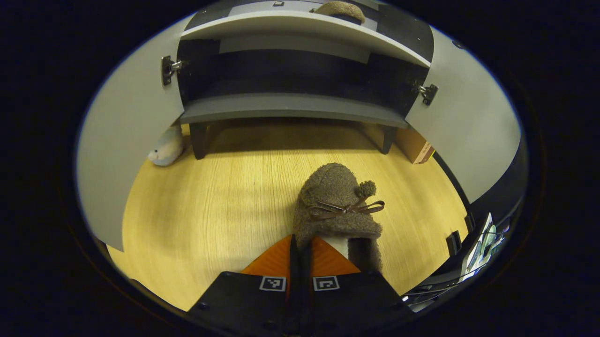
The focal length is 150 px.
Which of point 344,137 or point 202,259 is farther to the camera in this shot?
point 344,137

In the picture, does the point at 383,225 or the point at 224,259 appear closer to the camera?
the point at 224,259

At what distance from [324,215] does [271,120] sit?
36.0cm

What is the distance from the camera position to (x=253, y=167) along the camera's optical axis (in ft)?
0.945

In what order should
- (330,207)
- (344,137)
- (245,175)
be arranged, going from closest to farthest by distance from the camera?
1. (330,207)
2. (245,175)
3. (344,137)

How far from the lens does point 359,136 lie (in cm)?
39.6

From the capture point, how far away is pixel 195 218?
0.200 meters

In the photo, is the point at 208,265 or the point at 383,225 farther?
the point at 383,225

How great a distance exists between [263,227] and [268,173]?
11.8cm

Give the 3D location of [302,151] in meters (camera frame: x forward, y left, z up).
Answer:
(0.331, -0.007, 0.051)

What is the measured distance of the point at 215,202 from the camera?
22.7 cm

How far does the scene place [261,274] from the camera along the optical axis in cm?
7.3

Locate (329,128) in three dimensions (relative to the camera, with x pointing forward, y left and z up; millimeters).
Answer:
(406, -88, 141)

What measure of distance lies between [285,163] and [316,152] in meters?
0.078

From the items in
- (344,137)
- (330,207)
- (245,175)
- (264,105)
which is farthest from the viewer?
(344,137)

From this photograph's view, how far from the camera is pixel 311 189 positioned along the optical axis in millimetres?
162

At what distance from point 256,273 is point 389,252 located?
0.234 meters

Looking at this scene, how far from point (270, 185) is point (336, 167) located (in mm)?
133

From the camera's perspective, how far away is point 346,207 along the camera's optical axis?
14.1 cm

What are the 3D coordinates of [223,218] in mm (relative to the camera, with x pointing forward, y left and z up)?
(211, 124, -87)

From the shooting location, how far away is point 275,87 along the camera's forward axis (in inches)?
10.15

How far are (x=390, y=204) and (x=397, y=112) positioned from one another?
0.809ft

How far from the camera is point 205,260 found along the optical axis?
155mm
